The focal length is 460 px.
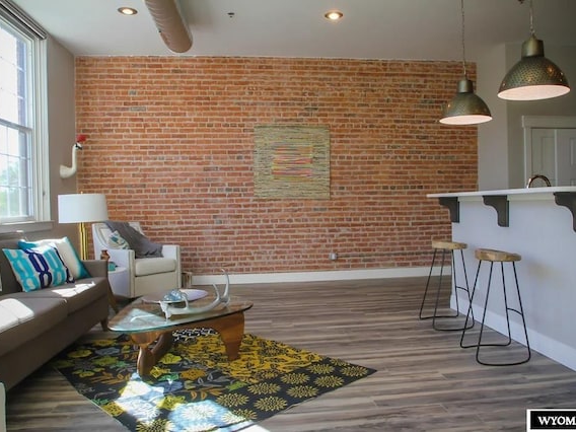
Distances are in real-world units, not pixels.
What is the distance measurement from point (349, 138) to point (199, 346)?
3.70m

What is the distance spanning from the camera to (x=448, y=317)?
4.14 metres

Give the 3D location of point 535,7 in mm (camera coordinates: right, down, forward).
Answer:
(2507, -2107, 4600)

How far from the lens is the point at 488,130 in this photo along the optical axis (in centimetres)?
614

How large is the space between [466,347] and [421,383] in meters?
0.82

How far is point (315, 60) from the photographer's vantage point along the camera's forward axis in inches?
241

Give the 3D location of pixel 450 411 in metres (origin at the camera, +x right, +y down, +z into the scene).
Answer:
(0.82, 0.98, 2.30)

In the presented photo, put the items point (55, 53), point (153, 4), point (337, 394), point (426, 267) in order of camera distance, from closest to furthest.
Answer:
point (337, 394) < point (153, 4) < point (55, 53) < point (426, 267)

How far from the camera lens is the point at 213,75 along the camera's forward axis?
19.7 ft

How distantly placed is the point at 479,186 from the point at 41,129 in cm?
551

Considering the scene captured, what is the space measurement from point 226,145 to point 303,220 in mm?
1410

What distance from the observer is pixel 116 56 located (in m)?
5.92

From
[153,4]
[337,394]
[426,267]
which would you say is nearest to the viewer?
[337,394]

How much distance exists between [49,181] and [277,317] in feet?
9.74

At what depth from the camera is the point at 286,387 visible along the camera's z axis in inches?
104

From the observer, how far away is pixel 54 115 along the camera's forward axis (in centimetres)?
531

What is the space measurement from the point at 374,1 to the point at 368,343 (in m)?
3.16

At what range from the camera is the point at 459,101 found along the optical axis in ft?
12.9

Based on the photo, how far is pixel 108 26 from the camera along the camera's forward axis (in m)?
4.98

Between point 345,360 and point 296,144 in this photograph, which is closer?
point 345,360

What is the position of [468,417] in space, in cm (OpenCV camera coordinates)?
(88, 98, 223)

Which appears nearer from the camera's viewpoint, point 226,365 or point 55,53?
point 226,365

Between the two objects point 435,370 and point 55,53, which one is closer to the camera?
point 435,370
